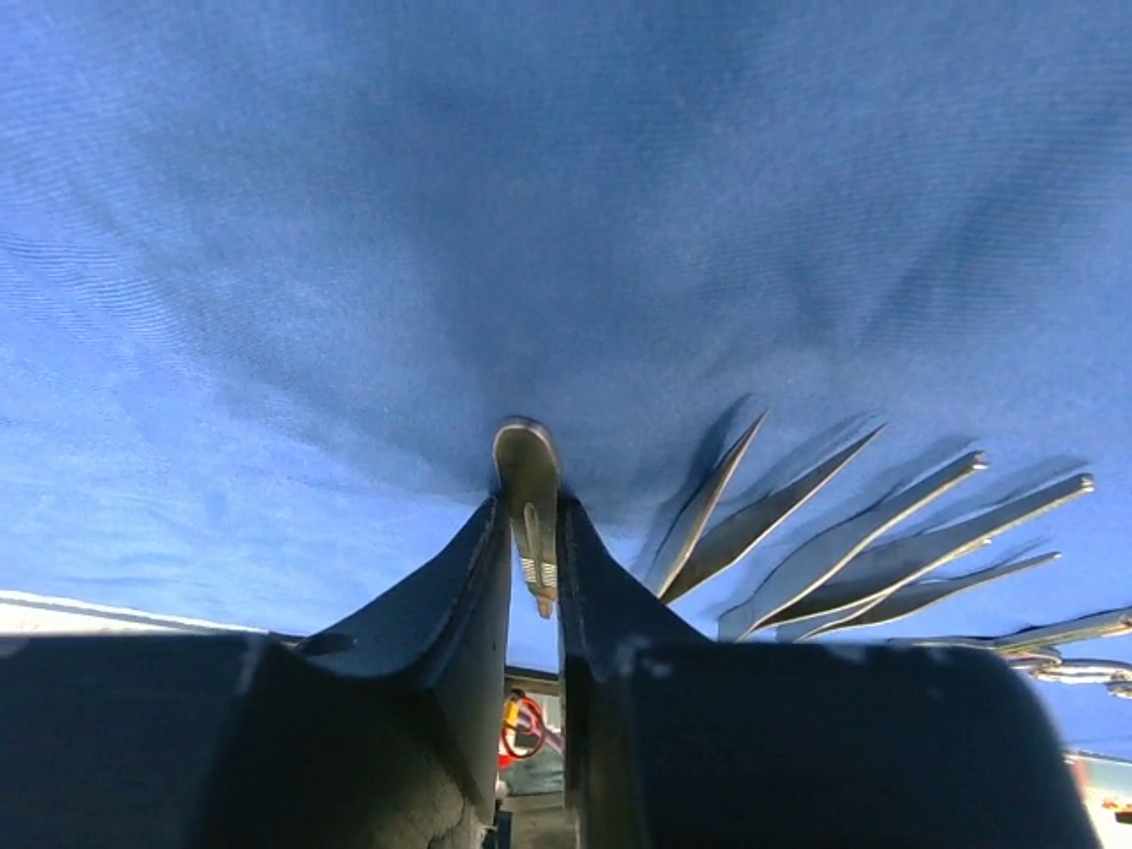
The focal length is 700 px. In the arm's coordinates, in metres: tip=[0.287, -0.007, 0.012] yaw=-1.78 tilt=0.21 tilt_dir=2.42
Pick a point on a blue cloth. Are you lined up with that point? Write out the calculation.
Blue cloth: at (315, 239)
Spot straight below the gripper: (539, 512)
Gap right in the image ≈ -0.022 m
Gap up in the image ≈ 0.082 m
Image right, in the arm's axes = (cos(yaw), sin(yaw)) = (cos(-1.78), sin(-1.78)) = (-0.208, -0.978)
Image up, in the arm's axes = (-sin(yaw), cos(yaw)) = (0.978, -0.208)
Move = gap right * image right + gap up * image up = -0.022 * (-0.208, -0.978) + 0.082 * (0.978, -0.208) = (0.085, 0.004) m
Goal = tip + move = (0.287, -0.007) + (0.085, 0.004) = (0.372, -0.003) m
Length of the move = sqrt(0.085^2 + 0.004^2) = 0.085 m
Lined up (within 0.02 m)? 0.085 >= 0.02, so no
